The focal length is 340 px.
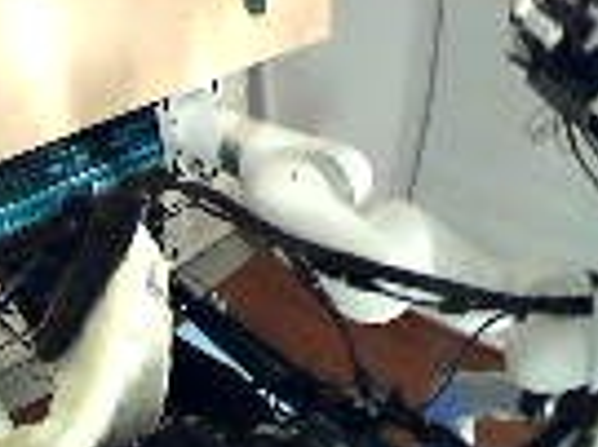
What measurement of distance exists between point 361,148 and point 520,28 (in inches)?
45.85

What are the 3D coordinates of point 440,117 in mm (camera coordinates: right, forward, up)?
(502, 1116, 329)

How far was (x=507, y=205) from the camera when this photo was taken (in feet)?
3.819

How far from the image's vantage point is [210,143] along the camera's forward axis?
475 millimetres

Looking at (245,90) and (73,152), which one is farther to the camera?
(245,90)

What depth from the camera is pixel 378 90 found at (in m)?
1.191

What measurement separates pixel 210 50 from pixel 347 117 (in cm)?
97.2

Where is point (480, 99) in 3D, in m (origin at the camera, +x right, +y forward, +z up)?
(0.602, 0.998, 0.343)

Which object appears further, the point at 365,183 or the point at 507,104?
the point at 507,104

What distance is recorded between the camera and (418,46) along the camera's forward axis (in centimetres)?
100.3

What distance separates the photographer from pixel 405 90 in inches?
44.58

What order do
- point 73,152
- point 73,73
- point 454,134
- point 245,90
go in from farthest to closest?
point 245,90 → point 454,134 → point 73,152 → point 73,73

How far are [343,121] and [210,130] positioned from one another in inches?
38.99

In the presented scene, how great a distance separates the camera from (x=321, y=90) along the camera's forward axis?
1.335m

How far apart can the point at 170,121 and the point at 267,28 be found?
0.246 metres

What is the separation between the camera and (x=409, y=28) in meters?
0.981

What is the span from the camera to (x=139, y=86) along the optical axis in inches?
15.12

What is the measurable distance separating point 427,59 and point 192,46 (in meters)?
0.884

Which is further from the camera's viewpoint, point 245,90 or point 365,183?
point 245,90

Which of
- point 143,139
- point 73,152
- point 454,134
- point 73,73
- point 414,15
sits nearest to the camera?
point 73,73

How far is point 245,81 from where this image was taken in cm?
152.1

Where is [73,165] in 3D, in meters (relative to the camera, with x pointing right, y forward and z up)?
(-0.321, 0.414, 0.062)

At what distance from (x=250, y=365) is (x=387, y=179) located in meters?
0.918
